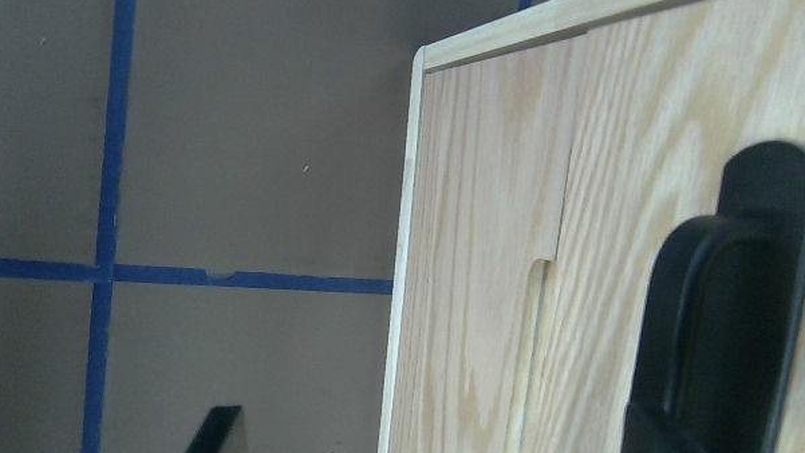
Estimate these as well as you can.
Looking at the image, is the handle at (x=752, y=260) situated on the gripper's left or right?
Right.
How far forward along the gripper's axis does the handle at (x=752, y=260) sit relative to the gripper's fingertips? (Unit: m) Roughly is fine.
0.01 meters.
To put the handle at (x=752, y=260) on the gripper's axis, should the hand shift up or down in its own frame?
Up.
